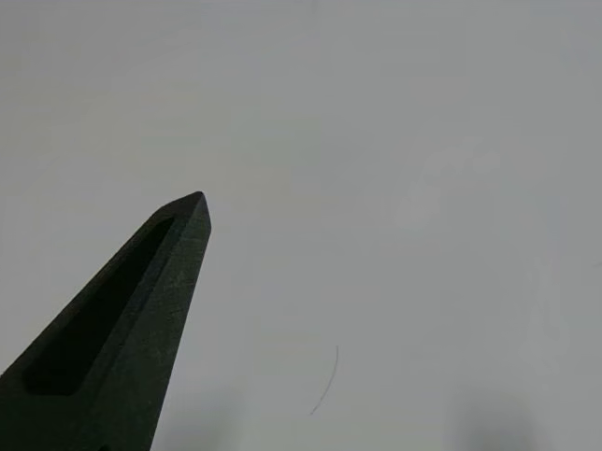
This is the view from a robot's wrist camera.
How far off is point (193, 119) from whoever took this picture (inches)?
Approximately 17.5 in
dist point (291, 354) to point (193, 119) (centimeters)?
Approximately 23.1 cm
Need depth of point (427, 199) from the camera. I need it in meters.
Approximately 0.347 m
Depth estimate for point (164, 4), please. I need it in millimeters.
Approximately 638 mm
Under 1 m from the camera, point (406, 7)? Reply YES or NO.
YES
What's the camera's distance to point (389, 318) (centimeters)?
Approximately 27.8 cm
